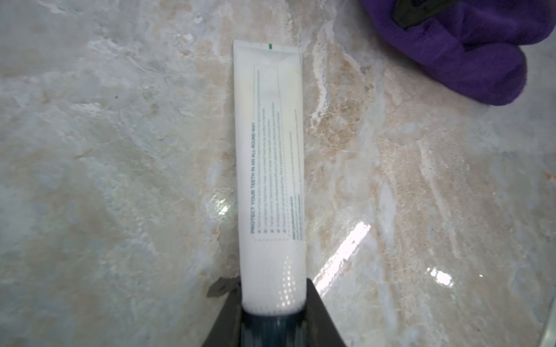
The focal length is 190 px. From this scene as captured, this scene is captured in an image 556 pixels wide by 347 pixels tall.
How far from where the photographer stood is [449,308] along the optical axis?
11.7 centimetres

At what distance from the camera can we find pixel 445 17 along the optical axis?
0.134 meters

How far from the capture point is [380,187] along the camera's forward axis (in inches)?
5.02

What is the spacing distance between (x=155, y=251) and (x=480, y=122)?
0.807ft

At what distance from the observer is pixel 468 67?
145mm

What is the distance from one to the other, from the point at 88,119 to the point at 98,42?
49 millimetres

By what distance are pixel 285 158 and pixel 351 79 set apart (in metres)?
0.086

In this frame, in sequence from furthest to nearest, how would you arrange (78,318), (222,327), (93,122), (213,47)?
1. (213,47)
2. (93,122)
3. (78,318)
4. (222,327)

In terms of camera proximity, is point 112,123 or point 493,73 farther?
point 493,73

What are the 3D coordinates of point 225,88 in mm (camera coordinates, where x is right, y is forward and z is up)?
(-32, 126, 52)

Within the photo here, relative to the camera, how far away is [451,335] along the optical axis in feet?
0.373

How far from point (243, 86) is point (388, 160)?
106mm

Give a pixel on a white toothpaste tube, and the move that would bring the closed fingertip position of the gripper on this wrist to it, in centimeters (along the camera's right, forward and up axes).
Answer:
[270,165], offset (-0.2, 0.6, 5.4)

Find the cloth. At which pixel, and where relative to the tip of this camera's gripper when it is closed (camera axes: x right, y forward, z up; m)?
(469, 53), offset (0.143, 0.048, 0.133)

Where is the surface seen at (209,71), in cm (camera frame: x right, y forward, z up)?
(-4.3, 12.7, 6.2)

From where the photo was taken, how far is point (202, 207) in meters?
0.107

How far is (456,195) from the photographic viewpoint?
5.39 inches

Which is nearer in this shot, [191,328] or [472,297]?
[191,328]

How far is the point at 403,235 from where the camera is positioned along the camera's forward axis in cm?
12.3
